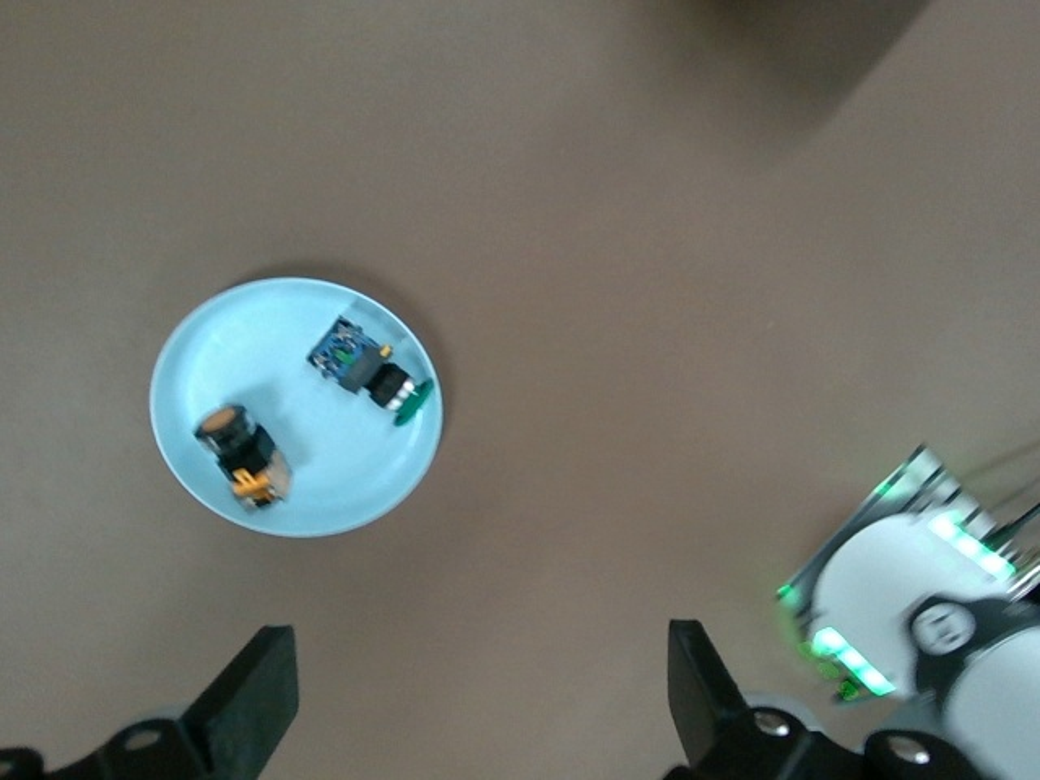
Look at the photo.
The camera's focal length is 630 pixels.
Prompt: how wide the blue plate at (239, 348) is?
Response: 18.6 cm

